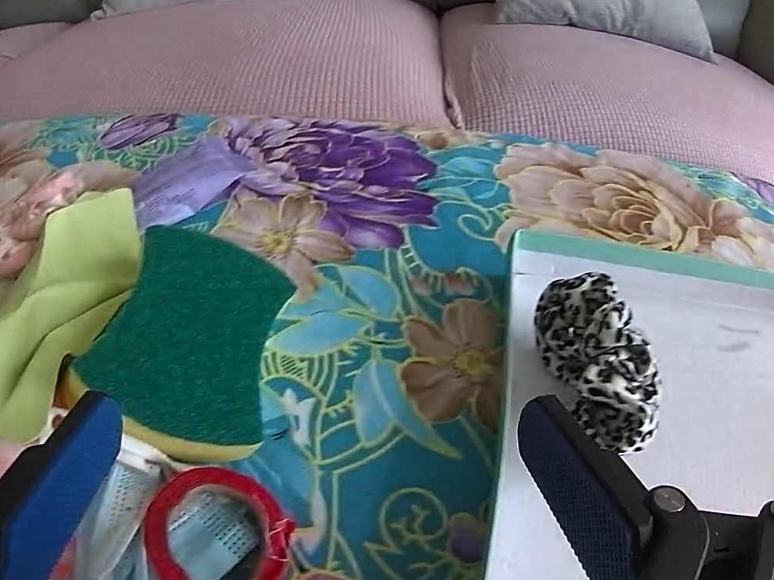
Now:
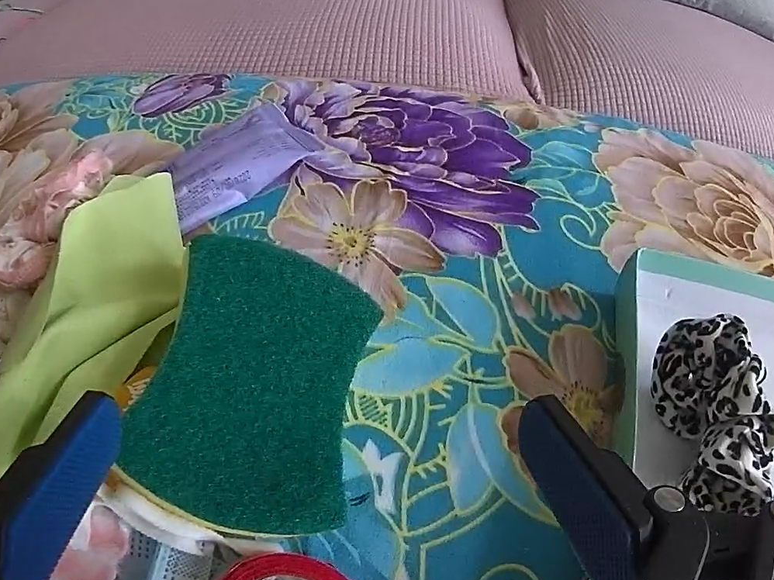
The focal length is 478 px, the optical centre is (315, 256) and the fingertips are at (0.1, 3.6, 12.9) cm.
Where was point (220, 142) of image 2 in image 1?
[171, 167]
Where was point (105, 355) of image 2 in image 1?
[77, 321]
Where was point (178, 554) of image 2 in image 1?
[130, 471]
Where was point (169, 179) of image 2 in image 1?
[130, 193]
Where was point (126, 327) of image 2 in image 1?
[94, 300]
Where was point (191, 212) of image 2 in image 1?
[147, 222]
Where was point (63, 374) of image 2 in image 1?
[44, 332]
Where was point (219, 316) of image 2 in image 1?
[165, 281]
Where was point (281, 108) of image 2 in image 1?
[225, 139]
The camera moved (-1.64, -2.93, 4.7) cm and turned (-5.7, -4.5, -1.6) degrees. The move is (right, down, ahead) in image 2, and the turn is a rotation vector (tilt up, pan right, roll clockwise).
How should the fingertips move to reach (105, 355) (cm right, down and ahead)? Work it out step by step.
Match in image 1: (77, 321)
Lens distortion: noticeable, but triangulation still works here
Corrected for the turn = (77, 321) rotated by (5.7, 4.5, 1.6) degrees = (123, 266)
Parallax in y = 266 − 355 = -89 px
Pixels from centre = 266 − 256 = 10 px
Depth = (focal length × move down − pixels from centre × move ahead) / parallax = (478 × (-2.93) − 10 × 4.7) / (-89) = (-1400.54 − 47) / (-89) = -1447.54 / (-89) = 16.3 cm
Right of the camera ≈ -7.8 cm
Down from the camera ≈ 3.7 cm
From the fingertips = (right, down, depth) − fingertips = (-7.8, 3.7, 16.3) − (0.1, 3.6, 12.9) = (-7.9, 0.1, 3.4) cm
Between the fingers? no
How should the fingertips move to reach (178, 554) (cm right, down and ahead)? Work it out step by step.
Match in image 1: (130, 471)
Lens distortion: too large to triangulate
Depth by eye ≈ 12.5 cm
Right of the camera ≈ -4.3 cm
Down from the camera ≈ 9.4 cm
From the fingertips = (right, down, depth) − fingertips = (-4.3, 9.4, 12.5) − (0.1, 3.6, 12.9) = (-4.4, 5.8, -0.4) cm
Between the fingers? no
